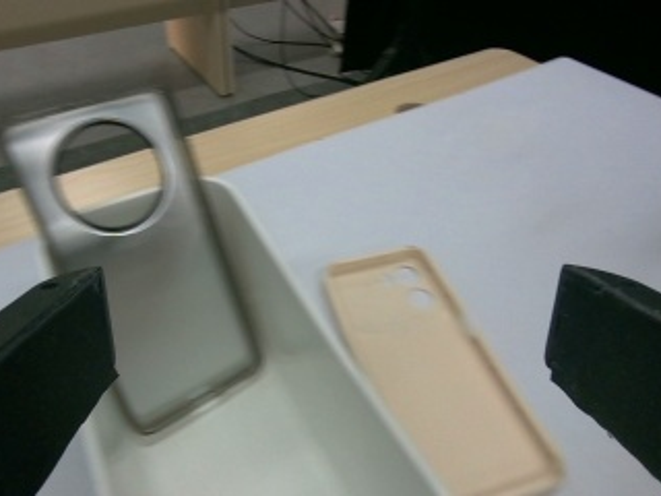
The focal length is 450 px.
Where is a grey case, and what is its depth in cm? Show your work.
Pixel: (135, 280)
Endpoints: (81, 107), (193, 409)
Span in pixels = √((193 − 81)² + (409 − 107)²) = 322 px
True span ≈ 16.6 cm
Distance = focal length × true span ÷ span in pixels = 450 × 16.6 ÷ 322 = 23.2 cm
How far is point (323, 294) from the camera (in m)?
0.313
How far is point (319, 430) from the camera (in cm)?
23.4
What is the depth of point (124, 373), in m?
0.230
